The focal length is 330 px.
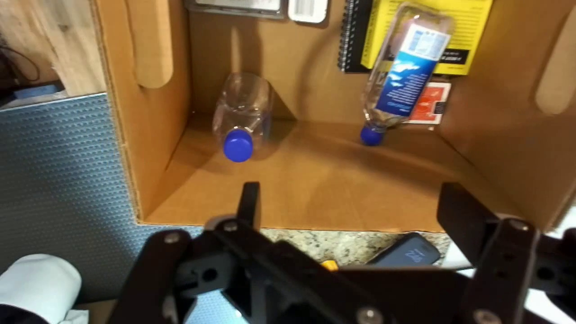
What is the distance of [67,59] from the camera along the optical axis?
1311mm

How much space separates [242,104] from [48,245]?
1965 millimetres

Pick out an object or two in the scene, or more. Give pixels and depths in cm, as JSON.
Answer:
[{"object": "box", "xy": [306, 197], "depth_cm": 32.8}, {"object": "tilted labelled bottle", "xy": [404, 86], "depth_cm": 39.3}, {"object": "red card pack", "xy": [429, 105], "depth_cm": 48.3}, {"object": "blue cap", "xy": [238, 146], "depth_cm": 33.5}, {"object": "phone", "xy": [407, 252], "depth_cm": 51.0}, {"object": "yellow book", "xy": [468, 27], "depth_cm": 41.3}]

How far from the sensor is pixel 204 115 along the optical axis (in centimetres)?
49.9

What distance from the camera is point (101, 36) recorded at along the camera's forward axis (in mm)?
211

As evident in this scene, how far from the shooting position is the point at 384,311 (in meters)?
0.07

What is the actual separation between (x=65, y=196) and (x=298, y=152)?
1.68 metres

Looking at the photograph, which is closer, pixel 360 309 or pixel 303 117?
pixel 360 309

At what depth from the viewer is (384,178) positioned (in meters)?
0.37

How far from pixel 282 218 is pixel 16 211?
6.423 feet

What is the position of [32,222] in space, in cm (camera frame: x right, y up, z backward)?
(-134.0, -30.9, -171.7)

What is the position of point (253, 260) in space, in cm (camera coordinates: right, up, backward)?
(-1.0, -2.7, -9.2)

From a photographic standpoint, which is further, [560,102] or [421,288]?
[560,102]

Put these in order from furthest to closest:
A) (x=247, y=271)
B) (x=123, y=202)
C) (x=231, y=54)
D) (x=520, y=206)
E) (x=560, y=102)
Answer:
(x=123, y=202), (x=231, y=54), (x=520, y=206), (x=560, y=102), (x=247, y=271)

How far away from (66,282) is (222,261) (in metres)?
2.23

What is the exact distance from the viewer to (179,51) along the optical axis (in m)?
0.40

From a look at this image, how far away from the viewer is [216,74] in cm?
47.3

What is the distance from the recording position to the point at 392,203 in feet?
1.07
